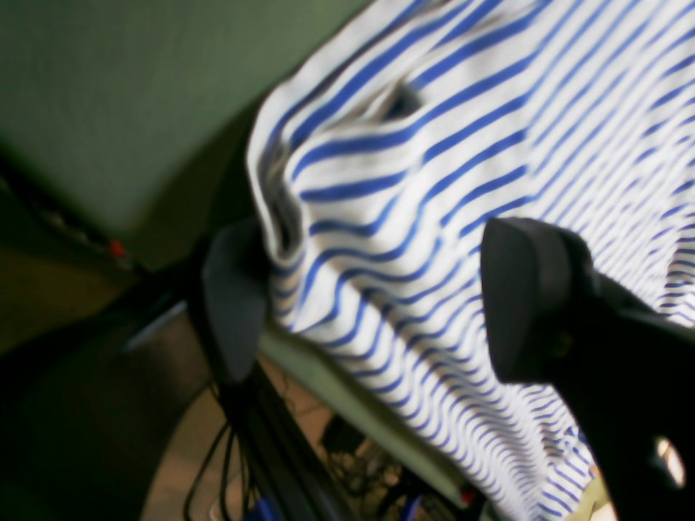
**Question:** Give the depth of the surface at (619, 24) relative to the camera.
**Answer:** approximately 7.8 inches

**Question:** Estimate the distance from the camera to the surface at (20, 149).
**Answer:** approximately 4.4 inches

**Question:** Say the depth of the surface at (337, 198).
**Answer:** approximately 5.3 inches

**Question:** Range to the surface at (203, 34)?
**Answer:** approximately 4.8 inches

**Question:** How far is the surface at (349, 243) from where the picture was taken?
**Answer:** approximately 5.5 inches

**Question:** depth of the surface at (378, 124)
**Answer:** approximately 5.4 inches

